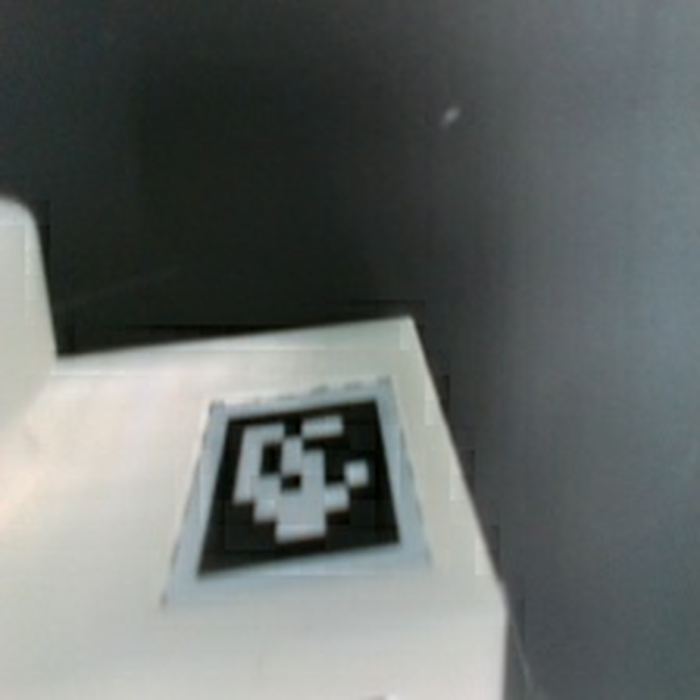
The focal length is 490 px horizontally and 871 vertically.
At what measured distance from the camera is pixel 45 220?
7.9cm

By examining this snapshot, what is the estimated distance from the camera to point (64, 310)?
82 mm

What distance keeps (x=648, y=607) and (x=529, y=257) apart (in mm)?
56

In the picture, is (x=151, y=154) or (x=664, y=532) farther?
(x=664, y=532)

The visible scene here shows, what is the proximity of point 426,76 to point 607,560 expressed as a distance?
0.228 ft

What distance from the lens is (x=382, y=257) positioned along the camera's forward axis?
3.38 inches

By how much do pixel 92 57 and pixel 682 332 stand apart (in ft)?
0.353

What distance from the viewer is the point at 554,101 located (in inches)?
3.31

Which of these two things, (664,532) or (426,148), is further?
(664,532)

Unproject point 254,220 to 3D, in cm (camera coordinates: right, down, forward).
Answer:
(-1.7, -1.2, 8.2)

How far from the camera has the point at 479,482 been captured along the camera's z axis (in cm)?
9.7

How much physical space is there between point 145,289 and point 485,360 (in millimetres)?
60

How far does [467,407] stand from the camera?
0.093 m

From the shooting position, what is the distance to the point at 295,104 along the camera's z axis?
0.079 m

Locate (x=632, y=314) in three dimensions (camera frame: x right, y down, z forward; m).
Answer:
(0.052, -0.003, 0.094)

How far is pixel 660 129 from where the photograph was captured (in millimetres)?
87

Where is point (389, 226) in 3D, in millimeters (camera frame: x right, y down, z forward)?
(6, -11, 85)

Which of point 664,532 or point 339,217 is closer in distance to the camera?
point 339,217

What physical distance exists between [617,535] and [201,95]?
0.094 meters

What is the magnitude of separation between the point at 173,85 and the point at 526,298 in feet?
0.209

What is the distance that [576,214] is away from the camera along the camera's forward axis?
88 millimetres
